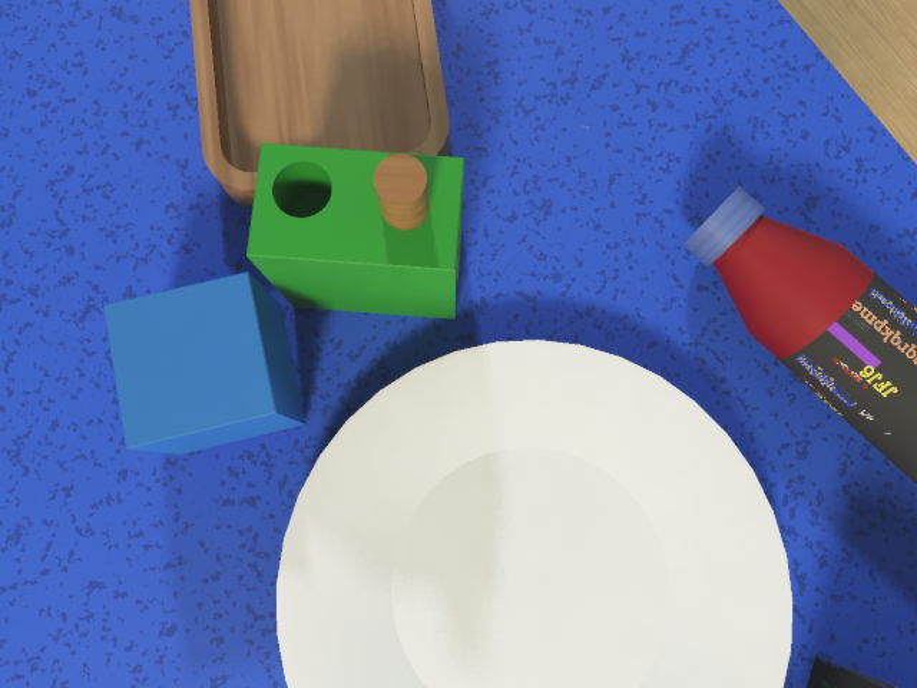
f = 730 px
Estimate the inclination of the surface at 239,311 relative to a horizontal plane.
0 degrees
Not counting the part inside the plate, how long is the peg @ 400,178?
23 mm
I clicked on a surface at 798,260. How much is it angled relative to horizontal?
20 degrees
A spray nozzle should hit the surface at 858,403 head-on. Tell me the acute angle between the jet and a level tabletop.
23 degrees
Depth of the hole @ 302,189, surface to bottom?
25 mm
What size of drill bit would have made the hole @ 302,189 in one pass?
19 mm
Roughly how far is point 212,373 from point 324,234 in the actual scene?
61 mm
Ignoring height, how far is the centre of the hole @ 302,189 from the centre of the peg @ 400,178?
34 mm
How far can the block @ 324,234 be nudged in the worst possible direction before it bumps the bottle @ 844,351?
88 mm
